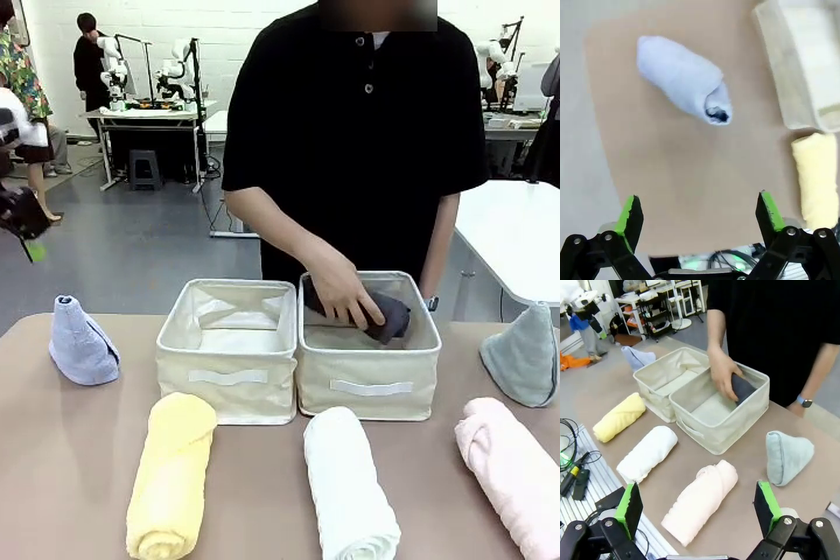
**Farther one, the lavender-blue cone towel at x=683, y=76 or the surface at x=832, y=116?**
The surface at x=832, y=116.

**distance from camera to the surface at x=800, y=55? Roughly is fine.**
About 28 centimetres.

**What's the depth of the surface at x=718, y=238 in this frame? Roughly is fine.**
About 47 centimetres.

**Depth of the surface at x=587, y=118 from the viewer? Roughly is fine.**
About 128 centimetres.

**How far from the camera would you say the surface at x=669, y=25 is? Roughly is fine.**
About 40 centimetres.

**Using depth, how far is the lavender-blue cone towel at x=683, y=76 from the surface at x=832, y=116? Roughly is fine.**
About 29 centimetres.

